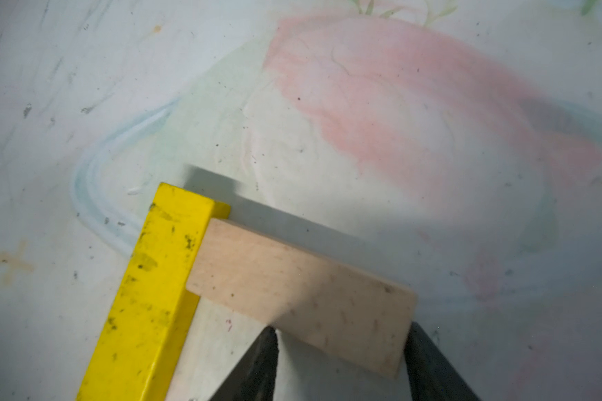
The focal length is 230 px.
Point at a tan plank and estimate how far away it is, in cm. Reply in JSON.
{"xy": [301, 291], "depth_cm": 8.7}
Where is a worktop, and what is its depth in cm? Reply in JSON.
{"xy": [393, 94], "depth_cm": 11.8}
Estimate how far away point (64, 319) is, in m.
0.120
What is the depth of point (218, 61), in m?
0.134
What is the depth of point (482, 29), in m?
0.119
